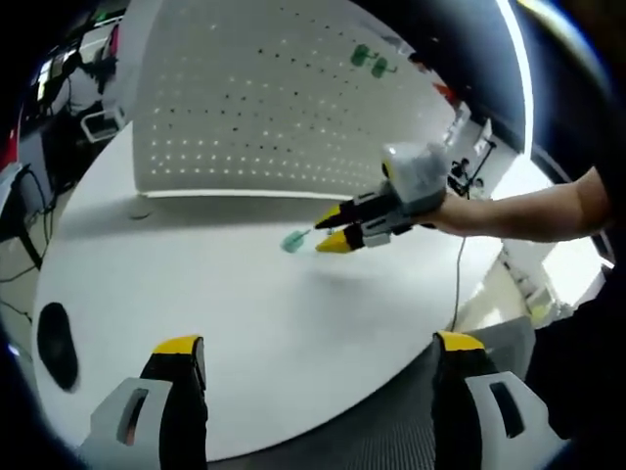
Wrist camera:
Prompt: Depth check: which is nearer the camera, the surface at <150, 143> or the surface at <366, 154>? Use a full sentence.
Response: Of the surface at <150, 143> and the surface at <366, 154>, the lower depth value goes to the surface at <150, 143>.

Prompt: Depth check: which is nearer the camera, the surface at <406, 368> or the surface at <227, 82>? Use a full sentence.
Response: Of the surface at <406, 368> and the surface at <227, 82>, the lower depth value goes to the surface at <227, 82>.

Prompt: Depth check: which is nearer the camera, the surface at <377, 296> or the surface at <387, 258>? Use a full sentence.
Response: Of the surface at <377, 296> and the surface at <387, 258>, the lower depth value goes to the surface at <377, 296>.

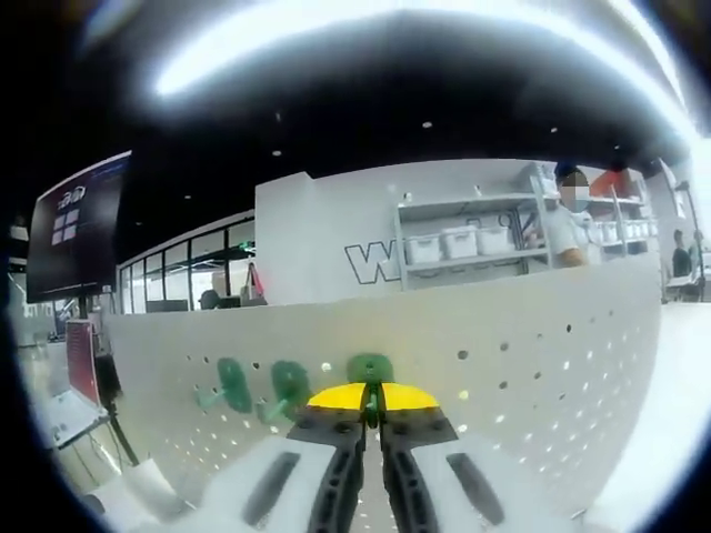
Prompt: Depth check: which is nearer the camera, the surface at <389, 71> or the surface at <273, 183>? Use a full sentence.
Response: Of the surface at <389, 71> and the surface at <273, 183>, the lower depth value goes to the surface at <389, 71>.

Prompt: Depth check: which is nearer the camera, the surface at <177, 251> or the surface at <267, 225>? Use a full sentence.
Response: Of the surface at <177, 251> and the surface at <267, 225>, the lower depth value goes to the surface at <267, 225>.

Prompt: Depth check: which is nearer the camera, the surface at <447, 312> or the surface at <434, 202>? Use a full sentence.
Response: Of the surface at <447, 312> and the surface at <434, 202>, the lower depth value goes to the surface at <447, 312>.

